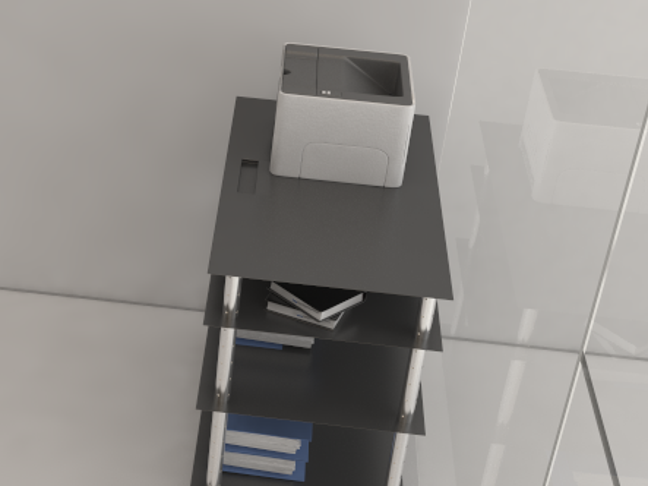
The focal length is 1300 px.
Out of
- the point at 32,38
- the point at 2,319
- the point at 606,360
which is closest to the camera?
the point at 606,360

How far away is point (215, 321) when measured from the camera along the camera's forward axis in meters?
3.08

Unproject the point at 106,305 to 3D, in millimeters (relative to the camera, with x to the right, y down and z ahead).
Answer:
(-733, 209, 4320)

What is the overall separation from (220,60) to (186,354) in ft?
3.11

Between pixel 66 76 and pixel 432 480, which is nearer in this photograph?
pixel 432 480

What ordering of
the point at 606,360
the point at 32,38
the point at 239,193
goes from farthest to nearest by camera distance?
the point at 32,38 → the point at 239,193 → the point at 606,360

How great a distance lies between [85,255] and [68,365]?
42 cm

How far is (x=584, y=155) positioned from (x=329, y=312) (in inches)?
38.9

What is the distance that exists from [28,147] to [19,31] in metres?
0.39

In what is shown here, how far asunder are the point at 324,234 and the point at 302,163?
29 cm

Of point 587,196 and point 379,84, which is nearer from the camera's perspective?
point 587,196

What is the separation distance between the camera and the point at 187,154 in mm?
4062

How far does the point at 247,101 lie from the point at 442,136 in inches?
24.8

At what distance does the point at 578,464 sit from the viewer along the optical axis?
2.07 metres

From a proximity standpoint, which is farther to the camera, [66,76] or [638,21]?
[66,76]

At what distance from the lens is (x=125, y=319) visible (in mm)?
4258

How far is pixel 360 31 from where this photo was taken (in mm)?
3853

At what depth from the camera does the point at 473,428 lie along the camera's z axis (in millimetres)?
3001

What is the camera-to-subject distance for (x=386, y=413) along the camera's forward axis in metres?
3.27

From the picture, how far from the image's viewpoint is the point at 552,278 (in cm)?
239

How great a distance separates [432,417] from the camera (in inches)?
143

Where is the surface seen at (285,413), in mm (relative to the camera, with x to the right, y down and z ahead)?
(-95, 422, 3219)

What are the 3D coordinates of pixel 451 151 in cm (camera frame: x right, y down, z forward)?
(37, -27, 384)
